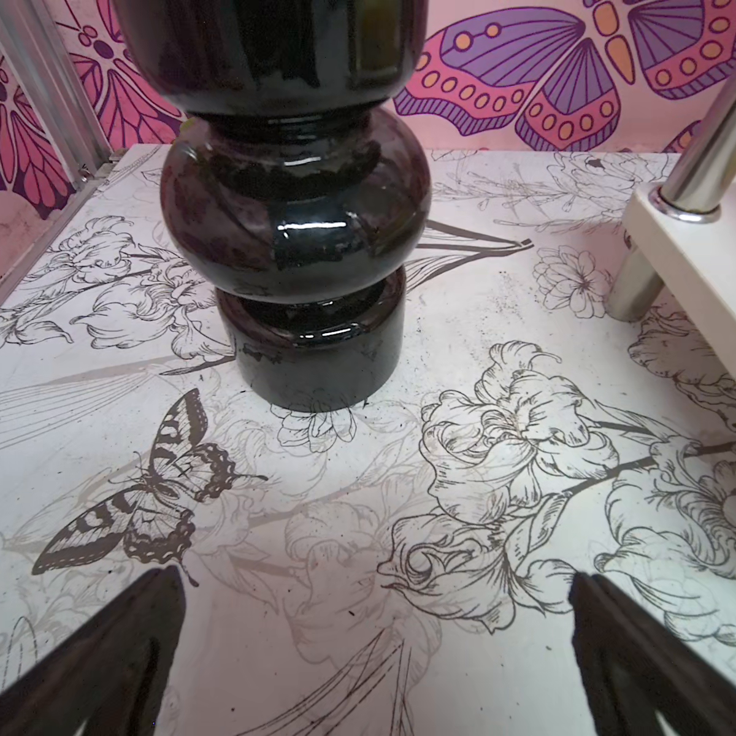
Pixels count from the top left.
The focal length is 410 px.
1. left or right for the black vase @ 292,223
A. left
B. right
A
2. Work out whether, in its camera frame, the gripper shifts up or down to point straight at the black vase @ 292,223.
A. up
B. down
A
3. How much further along its pointing direction must the tool tip go to reach the level of the black vase @ 292,223?
A. 0.075 meters
B. 0.107 meters
A
